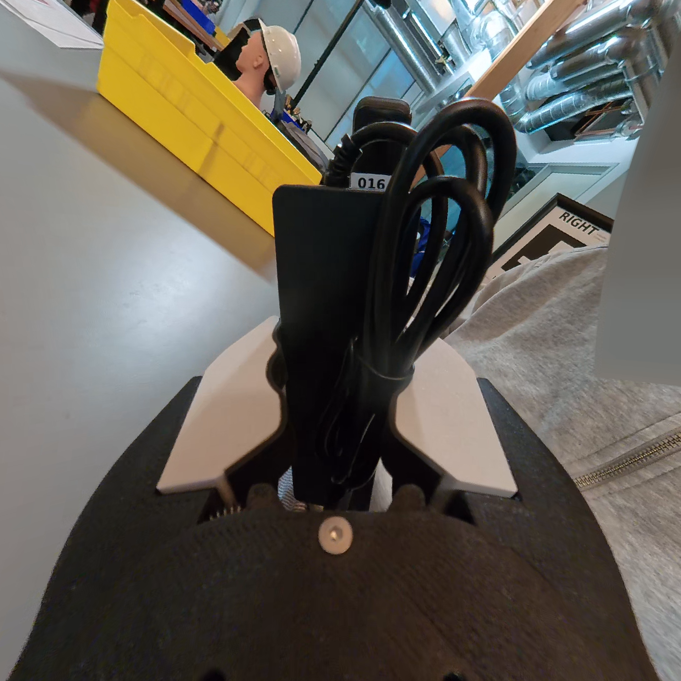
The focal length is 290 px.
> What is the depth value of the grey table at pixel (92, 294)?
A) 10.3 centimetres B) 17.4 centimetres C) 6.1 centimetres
B
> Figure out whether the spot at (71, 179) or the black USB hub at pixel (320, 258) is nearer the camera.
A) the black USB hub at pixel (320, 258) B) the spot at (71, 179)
A
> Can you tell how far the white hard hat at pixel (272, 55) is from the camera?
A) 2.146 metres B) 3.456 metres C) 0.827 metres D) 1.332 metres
D
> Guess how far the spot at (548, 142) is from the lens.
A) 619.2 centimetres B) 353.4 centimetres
B
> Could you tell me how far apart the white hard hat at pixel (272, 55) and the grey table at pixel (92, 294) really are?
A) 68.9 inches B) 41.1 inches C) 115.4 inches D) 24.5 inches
A
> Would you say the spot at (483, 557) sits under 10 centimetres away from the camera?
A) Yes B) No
A
